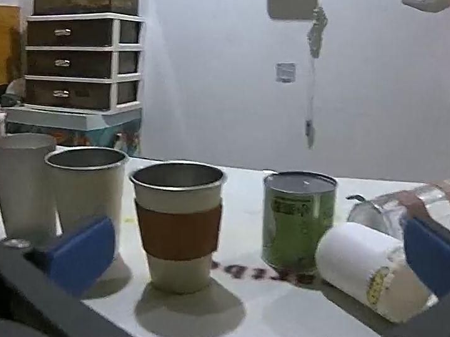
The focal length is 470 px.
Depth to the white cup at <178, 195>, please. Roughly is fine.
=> 35 cm
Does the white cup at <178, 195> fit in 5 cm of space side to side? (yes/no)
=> No
